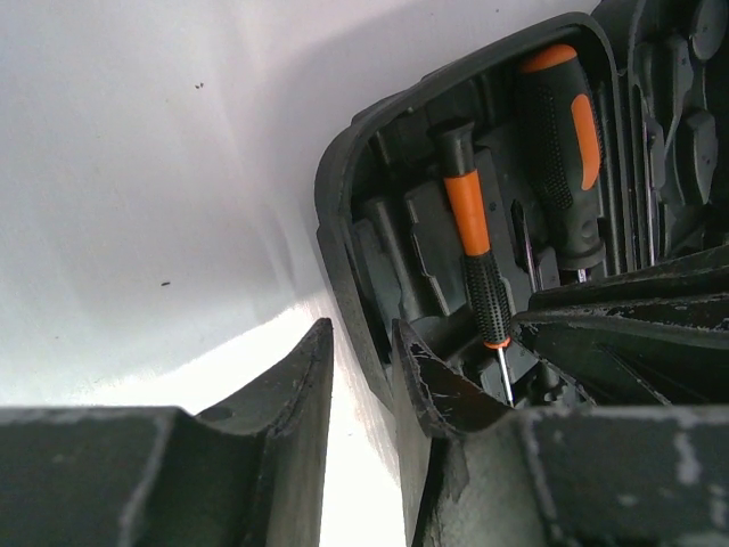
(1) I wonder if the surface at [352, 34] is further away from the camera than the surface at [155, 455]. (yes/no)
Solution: yes
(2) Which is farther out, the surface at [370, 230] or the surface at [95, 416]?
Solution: The surface at [370, 230] is deeper.
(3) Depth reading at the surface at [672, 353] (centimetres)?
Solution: I'd say 11.3 cm.
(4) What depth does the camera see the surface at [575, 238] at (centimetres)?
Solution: It's roughly 19.8 cm from the lens.
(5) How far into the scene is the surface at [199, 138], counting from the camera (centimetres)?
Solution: The depth is 13.2 cm.
